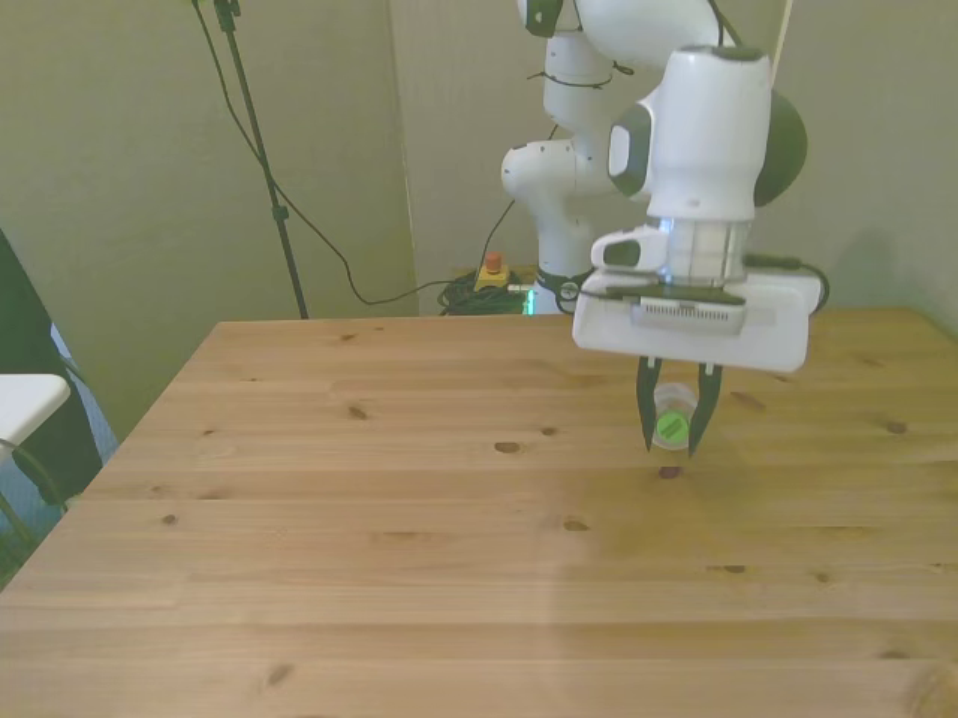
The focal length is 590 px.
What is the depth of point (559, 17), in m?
0.78
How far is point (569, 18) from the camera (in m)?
0.78
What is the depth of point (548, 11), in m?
0.77
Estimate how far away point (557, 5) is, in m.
0.77
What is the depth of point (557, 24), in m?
0.79
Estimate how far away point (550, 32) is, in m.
0.80
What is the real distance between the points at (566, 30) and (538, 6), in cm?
5.5
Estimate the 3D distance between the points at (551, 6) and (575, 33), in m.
0.06
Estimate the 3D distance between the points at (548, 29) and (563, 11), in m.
0.03
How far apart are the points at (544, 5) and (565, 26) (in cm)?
4.4
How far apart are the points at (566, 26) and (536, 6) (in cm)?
5.1
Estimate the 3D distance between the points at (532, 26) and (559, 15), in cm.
3.9
